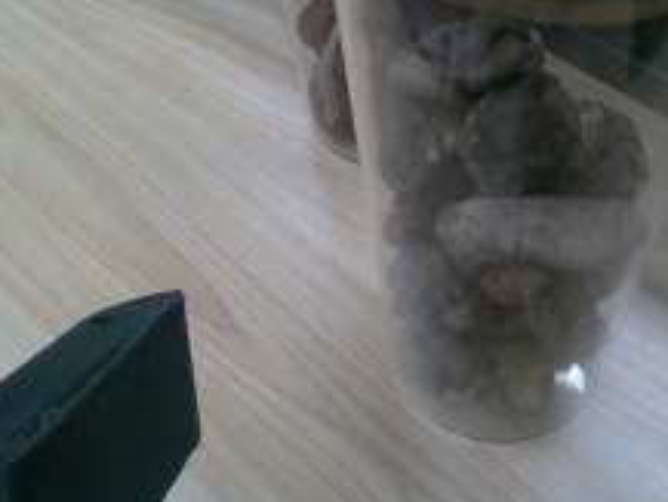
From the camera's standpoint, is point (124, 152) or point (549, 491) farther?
point (124, 152)

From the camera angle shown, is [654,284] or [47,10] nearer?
[654,284]

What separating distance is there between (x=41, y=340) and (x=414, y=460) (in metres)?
0.106

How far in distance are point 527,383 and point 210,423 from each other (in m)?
0.080

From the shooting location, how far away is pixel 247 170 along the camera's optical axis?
0.719 ft

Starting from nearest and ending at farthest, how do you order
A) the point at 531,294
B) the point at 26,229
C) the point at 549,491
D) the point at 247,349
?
the point at 531,294 → the point at 549,491 → the point at 247,349 → the point at 26,229

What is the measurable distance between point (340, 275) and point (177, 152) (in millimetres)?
74

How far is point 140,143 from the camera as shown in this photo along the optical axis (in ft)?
0.762

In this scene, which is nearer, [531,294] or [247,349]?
[531,294]

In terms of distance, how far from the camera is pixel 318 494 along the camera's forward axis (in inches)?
6.25

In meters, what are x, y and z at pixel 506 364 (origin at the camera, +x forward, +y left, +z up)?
(0.137, -0.036, -0.024)

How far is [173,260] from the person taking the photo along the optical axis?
0.203m

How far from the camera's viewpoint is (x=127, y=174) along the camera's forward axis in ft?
0.736

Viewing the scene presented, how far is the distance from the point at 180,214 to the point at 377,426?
9.1cm

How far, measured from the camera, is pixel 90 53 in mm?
261

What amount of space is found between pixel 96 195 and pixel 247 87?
0.203 feet

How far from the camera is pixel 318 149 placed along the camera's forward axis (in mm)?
221

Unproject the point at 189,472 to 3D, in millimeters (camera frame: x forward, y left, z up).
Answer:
(166, 34, -53)

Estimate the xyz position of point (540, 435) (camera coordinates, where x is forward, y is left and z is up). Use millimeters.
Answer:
(156, -50, -45)

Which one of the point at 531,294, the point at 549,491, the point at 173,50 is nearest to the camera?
the point at 531,294

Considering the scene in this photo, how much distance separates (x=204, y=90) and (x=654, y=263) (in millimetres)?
160

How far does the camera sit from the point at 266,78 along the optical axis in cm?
24.3

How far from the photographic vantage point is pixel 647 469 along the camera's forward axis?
0.487 feet
